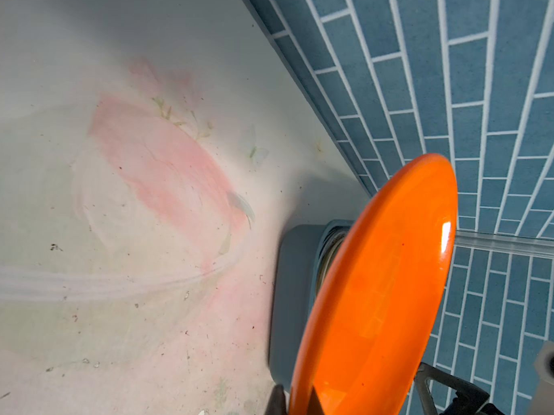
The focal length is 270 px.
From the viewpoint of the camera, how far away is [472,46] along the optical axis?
0.948 ft

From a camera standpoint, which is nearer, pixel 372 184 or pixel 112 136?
pixel 112 136

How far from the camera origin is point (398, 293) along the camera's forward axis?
5.51 inches

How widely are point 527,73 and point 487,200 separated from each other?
317mm

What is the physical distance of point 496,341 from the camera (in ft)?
1.96

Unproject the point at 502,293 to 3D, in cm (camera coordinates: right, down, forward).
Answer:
(56.4, 20.2, 62.7)

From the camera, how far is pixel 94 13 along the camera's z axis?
8.06 inches

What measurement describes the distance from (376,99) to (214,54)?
23.4cm

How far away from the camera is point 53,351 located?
0.19 meters

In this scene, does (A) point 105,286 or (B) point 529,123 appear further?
(B) point 529,123

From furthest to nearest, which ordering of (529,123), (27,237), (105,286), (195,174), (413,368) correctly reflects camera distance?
1. (529,123)
2. (195,174)
3. (105,286)
4. (27,237)
5. (413,368)

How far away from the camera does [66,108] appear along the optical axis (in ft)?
0.63

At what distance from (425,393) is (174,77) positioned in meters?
0.33

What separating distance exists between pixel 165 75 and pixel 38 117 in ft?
0.31

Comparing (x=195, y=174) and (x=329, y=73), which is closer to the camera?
(x=195, y=174)

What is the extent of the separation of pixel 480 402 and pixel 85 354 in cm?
32.4

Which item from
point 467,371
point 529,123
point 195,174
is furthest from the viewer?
point 467,371

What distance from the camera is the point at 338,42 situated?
1.120 ft

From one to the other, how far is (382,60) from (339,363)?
0.34m

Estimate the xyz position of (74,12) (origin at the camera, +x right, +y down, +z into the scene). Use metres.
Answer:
(-0.128, -0.115, 0.196)

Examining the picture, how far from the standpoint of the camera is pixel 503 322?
1.981 ft

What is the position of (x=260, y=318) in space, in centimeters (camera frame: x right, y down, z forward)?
(-2.1, 14.0, 35.1)

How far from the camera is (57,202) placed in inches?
7.42
